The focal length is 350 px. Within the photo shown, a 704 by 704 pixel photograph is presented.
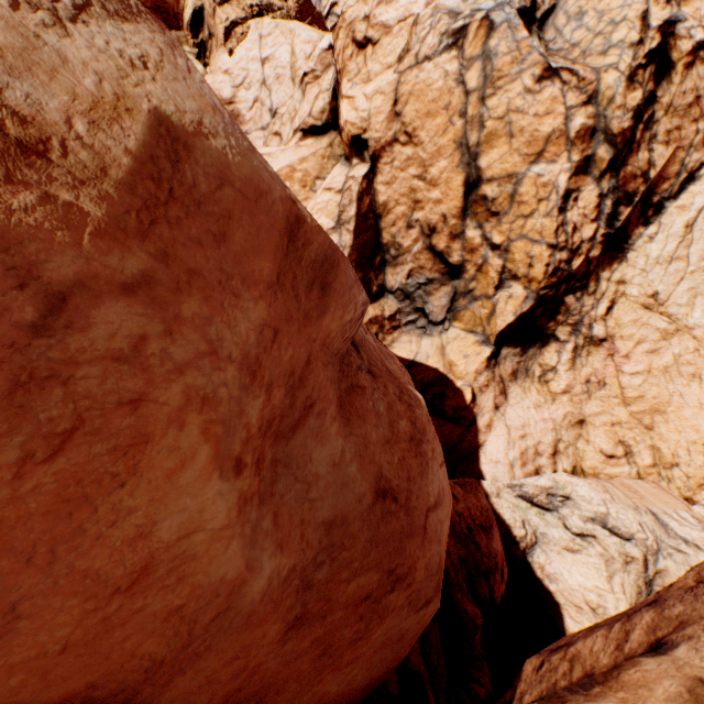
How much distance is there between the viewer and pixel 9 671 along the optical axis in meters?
1.49

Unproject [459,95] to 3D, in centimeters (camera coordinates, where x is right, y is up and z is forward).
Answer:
(509, 1219, 1670)

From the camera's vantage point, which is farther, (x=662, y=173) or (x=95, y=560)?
(x=662, y=173)

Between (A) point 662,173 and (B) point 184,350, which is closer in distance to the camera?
(B) point 184,350

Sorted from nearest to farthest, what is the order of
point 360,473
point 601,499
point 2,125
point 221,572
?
point 2,125, point 221,572, point 360,473, point 601,499

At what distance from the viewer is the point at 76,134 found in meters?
1.35

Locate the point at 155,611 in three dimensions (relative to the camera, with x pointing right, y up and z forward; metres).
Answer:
(-1.06, -1.40, 1.90)

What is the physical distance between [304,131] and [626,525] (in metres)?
27.4

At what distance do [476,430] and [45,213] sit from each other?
18.7m

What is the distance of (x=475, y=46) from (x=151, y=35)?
1973cm

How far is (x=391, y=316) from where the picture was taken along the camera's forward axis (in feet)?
71.5

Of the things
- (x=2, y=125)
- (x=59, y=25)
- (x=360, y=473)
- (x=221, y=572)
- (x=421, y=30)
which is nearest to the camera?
(x=2, y=125)

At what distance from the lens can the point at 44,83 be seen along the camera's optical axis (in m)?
1.31

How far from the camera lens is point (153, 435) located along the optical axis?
1569mm

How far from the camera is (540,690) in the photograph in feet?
19.8

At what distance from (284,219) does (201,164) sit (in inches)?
25.0

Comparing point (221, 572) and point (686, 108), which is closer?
point (221, 572)

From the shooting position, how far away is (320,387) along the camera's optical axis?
3346mm

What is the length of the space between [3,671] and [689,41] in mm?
24583

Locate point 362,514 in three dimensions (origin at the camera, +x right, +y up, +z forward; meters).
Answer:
(0.11, -1.73, 3.75)

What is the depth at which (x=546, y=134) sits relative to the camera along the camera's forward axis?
1560 centimetres

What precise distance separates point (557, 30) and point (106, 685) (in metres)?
23.7

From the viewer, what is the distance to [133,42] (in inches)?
67.7
